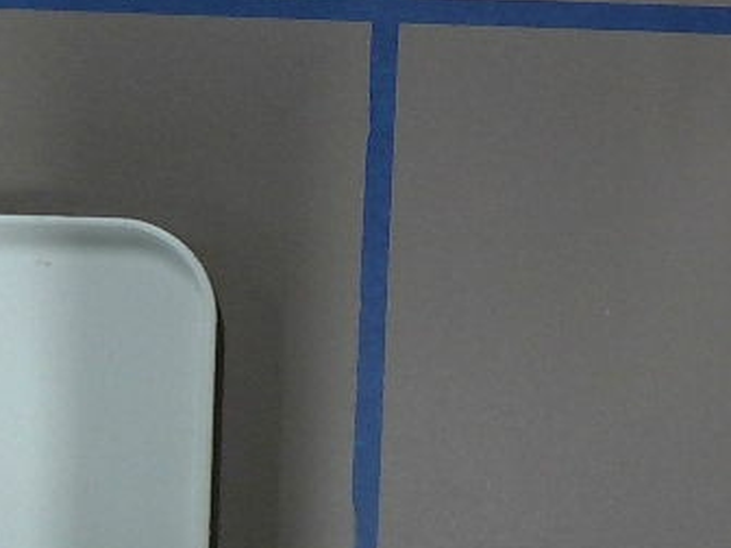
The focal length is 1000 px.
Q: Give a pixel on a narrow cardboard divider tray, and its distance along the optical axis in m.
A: no narrow cardboard divider tray in view
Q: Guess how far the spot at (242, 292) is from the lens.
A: 0.380m
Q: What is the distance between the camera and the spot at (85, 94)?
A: 0.380m
